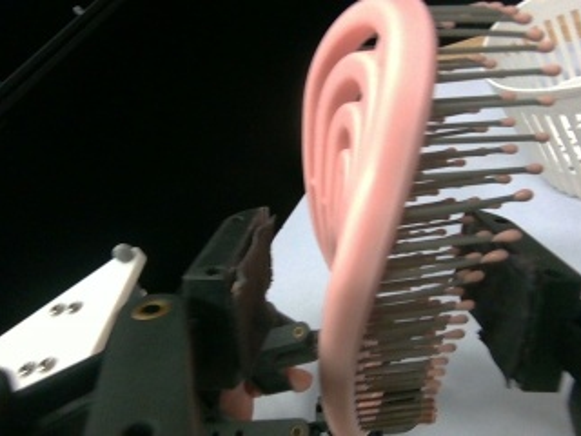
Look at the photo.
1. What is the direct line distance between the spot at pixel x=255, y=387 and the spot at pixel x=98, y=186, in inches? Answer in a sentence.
From the spot at pixel x=255, y=387 to the spot at pixel x=98, y=186 it is 34.4 inches.
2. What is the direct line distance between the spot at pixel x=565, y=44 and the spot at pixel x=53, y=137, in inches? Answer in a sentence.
From the spot at pixel x=565, y=44 to the spot at pixel x=53, y=137 it is 37.3 inches.
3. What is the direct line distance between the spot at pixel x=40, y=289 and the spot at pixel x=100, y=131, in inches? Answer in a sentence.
From the spot at pixel x=40, y=289 to the spot at pixel x=100, y=131 it is 14.7 inches.
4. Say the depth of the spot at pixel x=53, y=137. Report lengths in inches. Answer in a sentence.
In this image, the depth of the spot at pixel x=53, y=137 is roughly 35.2 inches.
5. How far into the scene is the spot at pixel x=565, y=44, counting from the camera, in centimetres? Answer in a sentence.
In camera coordinates, the spot at pixel x=565, y=44 has a depth of 25.6 centimetres.
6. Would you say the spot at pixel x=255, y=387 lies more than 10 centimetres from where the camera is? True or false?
true
